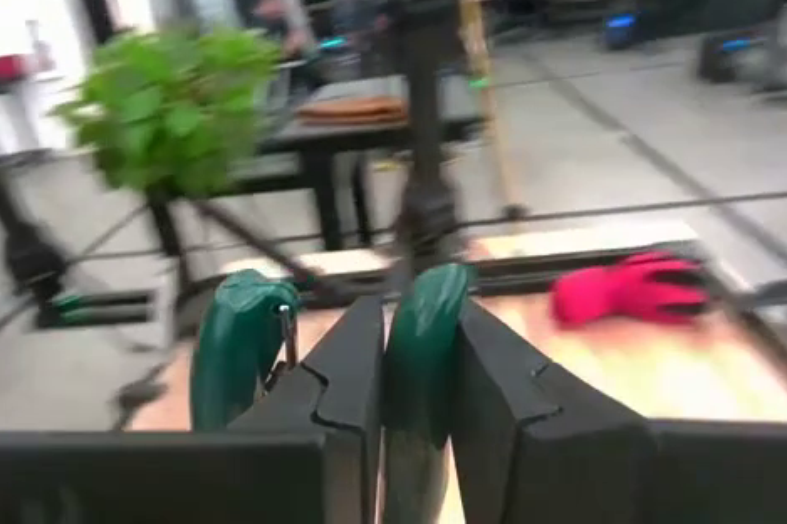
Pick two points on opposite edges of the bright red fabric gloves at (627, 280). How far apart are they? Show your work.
Actual span ≈ 7.5 cm
Opposite edges: (627, 258), (629, 318)
Apparent span = √((629 - 627)² + (318 - 258)²) = 60 px
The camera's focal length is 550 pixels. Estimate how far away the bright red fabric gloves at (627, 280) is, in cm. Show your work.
Depth = focal length × actual span / apparent span = 550 × 7.5 / 60 = 68.8 cm
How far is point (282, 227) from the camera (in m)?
3.329
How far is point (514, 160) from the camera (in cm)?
382.5
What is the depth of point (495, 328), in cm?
8.7
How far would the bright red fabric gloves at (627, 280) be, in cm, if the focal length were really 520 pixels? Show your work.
Depth = focal length × actual span / apparent span = 520 × 7.5 / 60 = 65.0 cm
